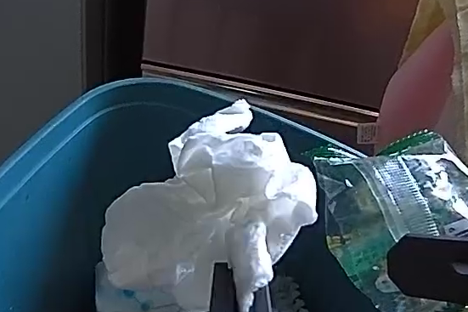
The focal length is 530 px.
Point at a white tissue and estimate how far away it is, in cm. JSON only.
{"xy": [236, 201], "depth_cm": 13.5}
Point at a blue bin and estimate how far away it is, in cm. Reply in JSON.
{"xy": [5, 278], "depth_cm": 23.4}
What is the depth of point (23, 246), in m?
0.244
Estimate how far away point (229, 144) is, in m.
0.140
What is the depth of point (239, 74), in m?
0.690
